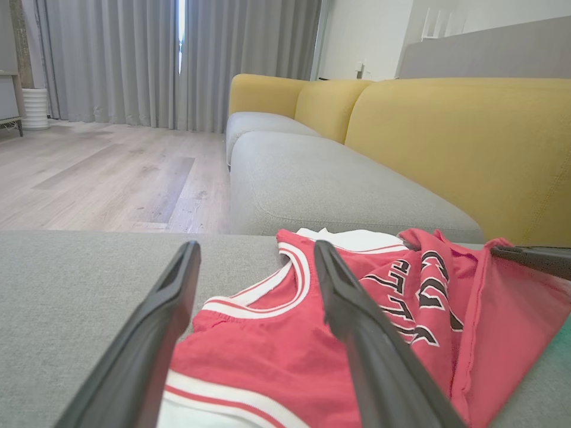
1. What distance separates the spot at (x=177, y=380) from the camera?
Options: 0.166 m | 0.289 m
0.166 m
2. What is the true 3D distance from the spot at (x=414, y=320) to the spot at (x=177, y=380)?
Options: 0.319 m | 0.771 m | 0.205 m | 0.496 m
0.205 m
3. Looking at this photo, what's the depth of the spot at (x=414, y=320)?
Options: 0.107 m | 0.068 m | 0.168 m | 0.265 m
0.265 m
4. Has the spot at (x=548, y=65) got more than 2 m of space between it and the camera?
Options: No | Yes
No
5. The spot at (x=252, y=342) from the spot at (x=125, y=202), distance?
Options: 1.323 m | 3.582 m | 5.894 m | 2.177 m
1.323 m
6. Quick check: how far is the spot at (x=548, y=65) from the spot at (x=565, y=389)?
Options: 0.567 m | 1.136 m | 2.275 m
1.136 m
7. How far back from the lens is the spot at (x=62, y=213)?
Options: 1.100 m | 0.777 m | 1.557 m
1.100 m
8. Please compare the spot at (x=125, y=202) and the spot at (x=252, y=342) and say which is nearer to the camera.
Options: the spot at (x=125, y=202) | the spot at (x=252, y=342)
the spot at (x=252, y=342)
